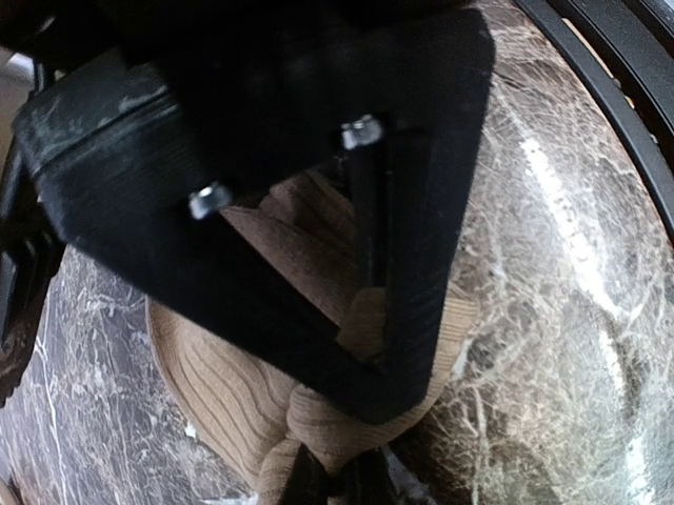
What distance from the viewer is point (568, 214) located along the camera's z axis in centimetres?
8.3

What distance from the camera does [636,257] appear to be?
0.072m

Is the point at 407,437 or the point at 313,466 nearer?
the point at 313,466

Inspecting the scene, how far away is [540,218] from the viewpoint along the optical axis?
86 millimetres

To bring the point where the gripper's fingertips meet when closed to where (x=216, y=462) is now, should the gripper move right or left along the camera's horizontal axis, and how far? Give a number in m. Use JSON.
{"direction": "left", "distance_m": 0.045}

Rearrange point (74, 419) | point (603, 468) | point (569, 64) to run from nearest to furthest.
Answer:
point (603, 468)
point (569, 64)
point (74, 419)

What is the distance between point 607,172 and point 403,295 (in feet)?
0.240

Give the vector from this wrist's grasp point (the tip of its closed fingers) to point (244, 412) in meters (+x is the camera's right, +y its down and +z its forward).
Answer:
(-0.029, -0.001, 0.016)

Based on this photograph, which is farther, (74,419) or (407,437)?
(74,419)

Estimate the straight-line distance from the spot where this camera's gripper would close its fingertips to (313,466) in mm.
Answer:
23

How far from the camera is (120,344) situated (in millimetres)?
153

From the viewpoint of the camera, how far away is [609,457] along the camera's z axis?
0.215ft

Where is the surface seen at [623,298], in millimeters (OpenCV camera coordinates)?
(78, 12, 73)

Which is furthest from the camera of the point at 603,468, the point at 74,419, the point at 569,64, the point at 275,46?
the point at 74,419

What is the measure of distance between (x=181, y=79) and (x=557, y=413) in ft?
0.346

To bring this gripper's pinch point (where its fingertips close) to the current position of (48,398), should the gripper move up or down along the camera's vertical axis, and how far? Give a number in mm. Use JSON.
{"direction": "down", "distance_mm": 50}

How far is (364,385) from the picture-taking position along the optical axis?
0.231 feet

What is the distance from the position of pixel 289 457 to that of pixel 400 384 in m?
0.045

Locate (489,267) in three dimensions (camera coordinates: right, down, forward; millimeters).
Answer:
(43, 4, 91)

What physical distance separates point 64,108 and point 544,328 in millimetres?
106

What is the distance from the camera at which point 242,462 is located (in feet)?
0.340

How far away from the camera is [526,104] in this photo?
0.303 feet

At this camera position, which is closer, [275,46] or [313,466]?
[275,46]

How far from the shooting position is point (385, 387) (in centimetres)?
7.3

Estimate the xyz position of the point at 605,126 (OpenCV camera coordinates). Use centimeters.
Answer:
(8.1, -3.7, 8.0)

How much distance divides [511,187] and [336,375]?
6.9cm
